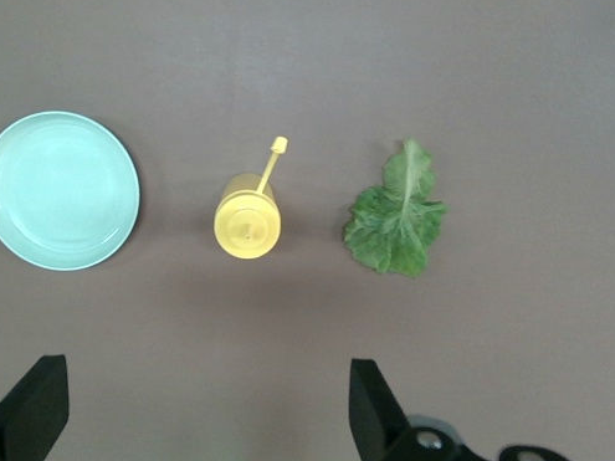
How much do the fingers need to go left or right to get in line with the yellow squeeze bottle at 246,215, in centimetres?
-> Right: 1.5 cm.
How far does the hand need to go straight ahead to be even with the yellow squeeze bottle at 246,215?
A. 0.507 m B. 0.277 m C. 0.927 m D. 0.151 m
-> B
